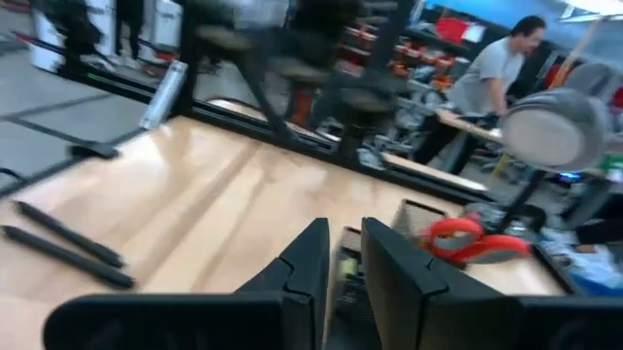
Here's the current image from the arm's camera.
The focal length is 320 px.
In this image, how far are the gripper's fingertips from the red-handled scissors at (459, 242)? about 18.0 cm
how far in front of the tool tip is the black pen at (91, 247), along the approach about 15.7 cm
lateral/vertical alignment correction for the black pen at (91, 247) left by 22.0 cm, down by 11.1 cm
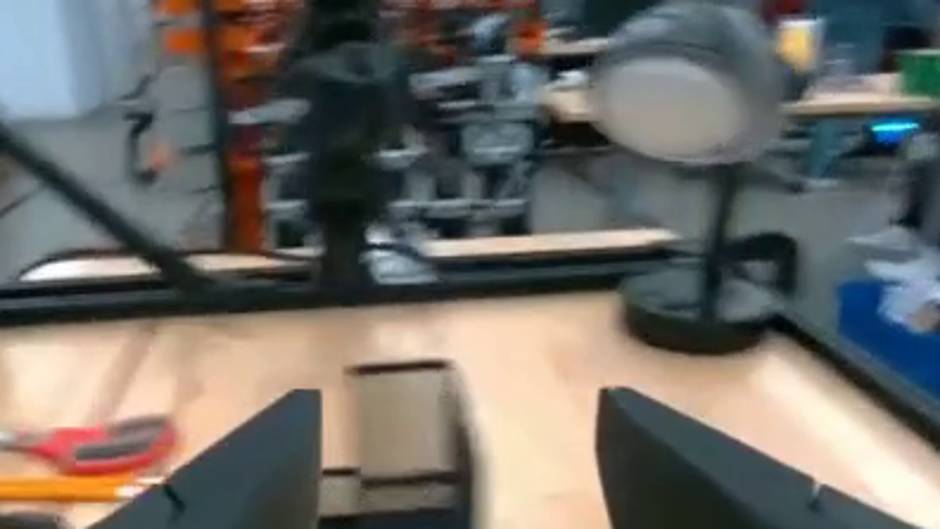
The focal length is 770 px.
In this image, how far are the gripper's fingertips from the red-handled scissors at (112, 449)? about 42.9 cm
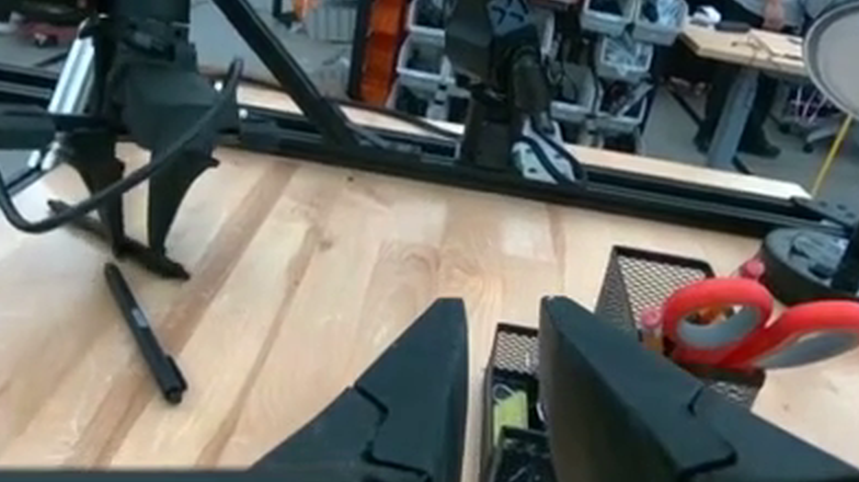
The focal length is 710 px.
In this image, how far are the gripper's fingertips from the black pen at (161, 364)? about 31.0 cm
